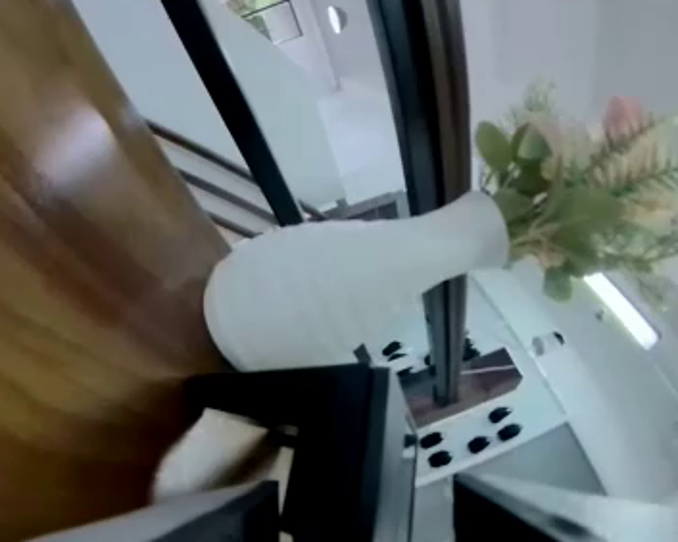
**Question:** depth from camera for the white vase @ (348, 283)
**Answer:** 0.181m.

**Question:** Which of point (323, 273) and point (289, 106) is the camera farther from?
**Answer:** Point (289, 106).

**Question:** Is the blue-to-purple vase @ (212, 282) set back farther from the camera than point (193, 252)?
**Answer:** Can't see any blue-to-purple vase.

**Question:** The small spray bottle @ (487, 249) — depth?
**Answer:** No small spray bottle visible.

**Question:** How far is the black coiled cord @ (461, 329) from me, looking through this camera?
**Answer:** Not found.

